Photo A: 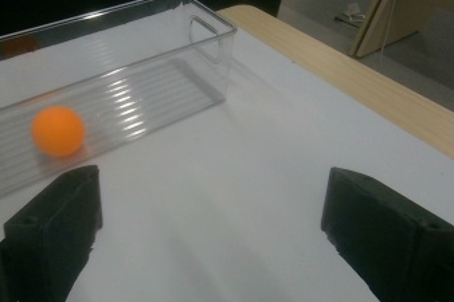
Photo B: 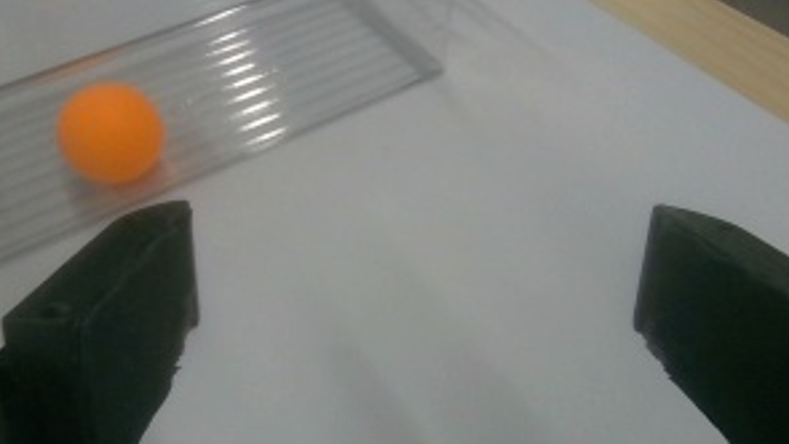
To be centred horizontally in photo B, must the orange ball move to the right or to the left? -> Right.
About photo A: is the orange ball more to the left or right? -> Left.
